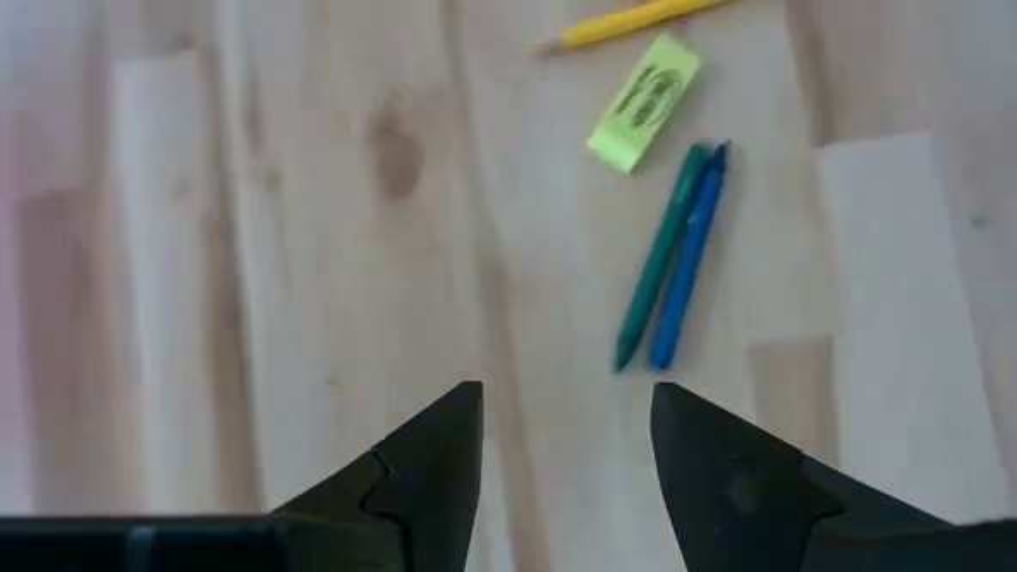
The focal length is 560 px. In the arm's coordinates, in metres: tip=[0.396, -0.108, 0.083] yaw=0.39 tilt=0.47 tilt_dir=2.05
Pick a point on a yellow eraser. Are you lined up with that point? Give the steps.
Yellow eraser: pixel (641, 103)
Where the gripper would land: (567, 396)
Gap right in the image ≈ 0.029 m
Gap up in the image ≈ 0.107 m
Image right, in the arm's axes = (cos(yaw), sin(yaw)) = (cos(0.39), sin(0.39)) = (0.925, 0.380)
Image up, in the arm's axes = (-sin(yaw), cos(yaw)) = (-0.380, 0.925)
Move = gap right · image right + gap up · image up = 0.029 · (0.925, 0.380) + 0.107 · (-0.380, 0.925) = (-0.014, 0.110) m
Target = tip + move = (0.396, -0.108) + (-0.014, 0.110) = (0.382, 0.002) m
Distance to move = √((-0.014)² + 0.110²) = 0.111 m
Lined up (within 0.02 m)? 0.111 ≥ 0.02, so no
